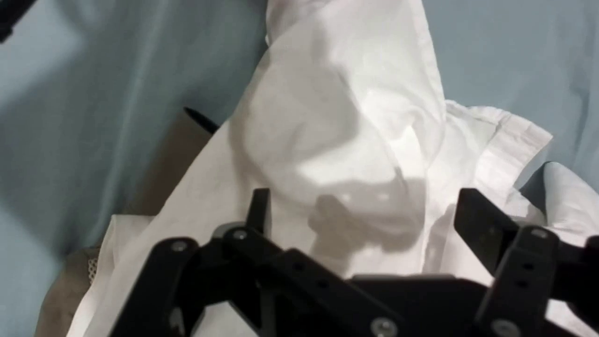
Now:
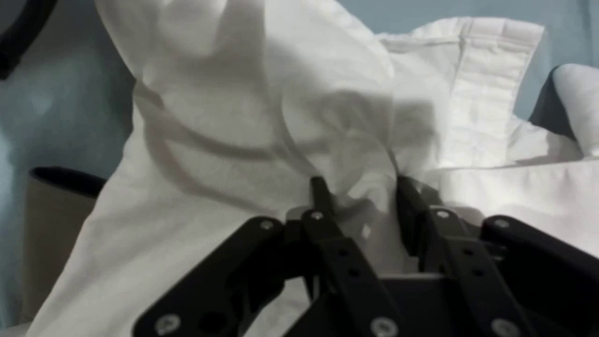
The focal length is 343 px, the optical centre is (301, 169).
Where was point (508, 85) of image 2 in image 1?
[517, 164]
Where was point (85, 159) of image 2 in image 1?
[220, 113]
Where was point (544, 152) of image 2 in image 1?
[524, 215]
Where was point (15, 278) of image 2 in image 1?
[133, 179]
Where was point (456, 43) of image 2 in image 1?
[495, 125]
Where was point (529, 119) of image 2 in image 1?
[519, 190]
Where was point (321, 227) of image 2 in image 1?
on the gripper
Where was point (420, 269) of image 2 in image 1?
moved
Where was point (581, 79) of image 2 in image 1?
[562, 176]
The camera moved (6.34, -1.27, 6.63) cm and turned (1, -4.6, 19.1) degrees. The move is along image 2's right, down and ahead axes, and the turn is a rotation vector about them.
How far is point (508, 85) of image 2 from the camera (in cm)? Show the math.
In image 1: (517, 164)
Lens distortion: small
Without the rotation = (517, 164) rotated by (-1, 4.6, -19.1) degrees = (543, 91)
Disparity in x = 543 - 508 = 35 px
Pixels from centre = 543 - 301 = 242 px
Depth = (focal length · move right - pixels from centre · move ahead) / disparity = (343 · 6.34 - 242 · 6.63) / 35 = (2174.62 - 1604.46) / 35 = 570.16 / 35 = 16.3 cm
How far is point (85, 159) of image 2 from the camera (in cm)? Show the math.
In image 1: (220, 113)
Lens distortion: small
Without the rotation = (220, 113) rotated by (-1, 4.6, -19.1) degrees = (236, 144)
Disparity in x = 236 - 85 = 151 px
Pixels from centre = 236 - 301 = -65 px
Depth = (focal length · move right - pixels from centre · move ahead) / disparity = (343 · 6.34 - (-65) · 6.63) / 151 = (2174.62 - (-430.95)) / 151 = 2605.57 / 151 = 17.3 cm
